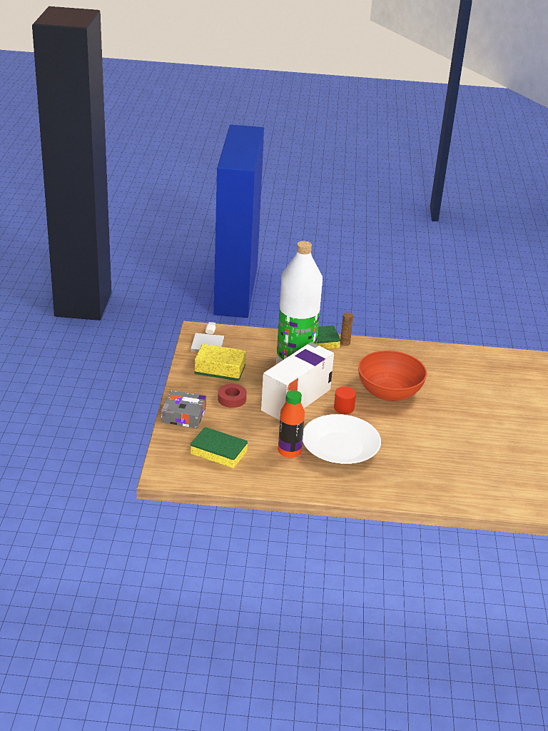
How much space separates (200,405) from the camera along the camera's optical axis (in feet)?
7.25

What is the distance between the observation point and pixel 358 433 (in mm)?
2200

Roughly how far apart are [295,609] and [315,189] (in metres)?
2.71

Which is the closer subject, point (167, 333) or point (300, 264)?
point (300, 264)

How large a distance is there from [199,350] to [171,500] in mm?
435

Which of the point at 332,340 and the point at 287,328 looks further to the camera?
the point at 332,340

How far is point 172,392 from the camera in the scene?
2.24 metres

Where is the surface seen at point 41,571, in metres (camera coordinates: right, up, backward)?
(-0.652, -0.578, -2.991)

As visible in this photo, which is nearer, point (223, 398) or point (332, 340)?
point (223, 398)

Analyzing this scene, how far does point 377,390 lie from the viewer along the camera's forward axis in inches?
89.24

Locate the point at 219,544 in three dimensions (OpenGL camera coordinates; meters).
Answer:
(-0.160, -0.523, -3.116)

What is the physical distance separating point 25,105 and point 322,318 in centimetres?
260.4

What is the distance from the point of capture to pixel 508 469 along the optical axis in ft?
7.03

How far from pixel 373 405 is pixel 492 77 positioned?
15.785 feet

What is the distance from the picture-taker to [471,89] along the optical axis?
643.8 cm

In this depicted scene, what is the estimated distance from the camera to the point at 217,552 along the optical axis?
309.0cm

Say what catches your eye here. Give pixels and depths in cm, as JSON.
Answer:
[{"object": "cylinder", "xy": [346, 329], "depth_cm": 246.0}, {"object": "bottle", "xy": [291, 425], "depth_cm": 209.2}]

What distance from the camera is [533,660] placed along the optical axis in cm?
281.8
